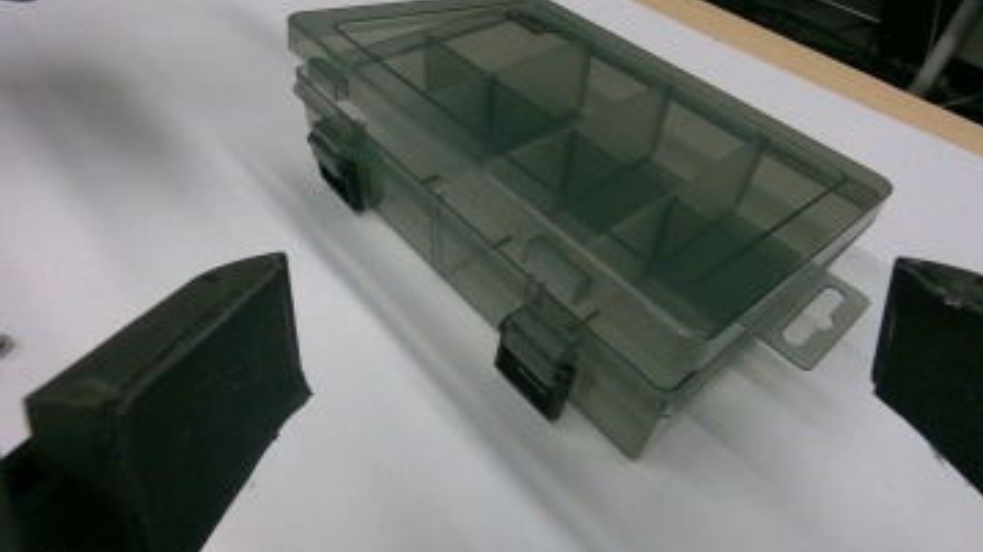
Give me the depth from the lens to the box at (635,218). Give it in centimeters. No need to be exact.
19
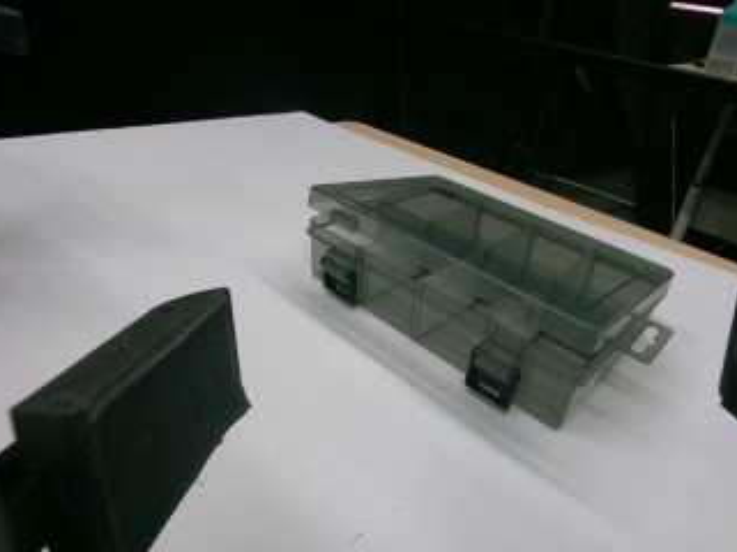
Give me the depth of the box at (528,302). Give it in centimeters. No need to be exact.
23
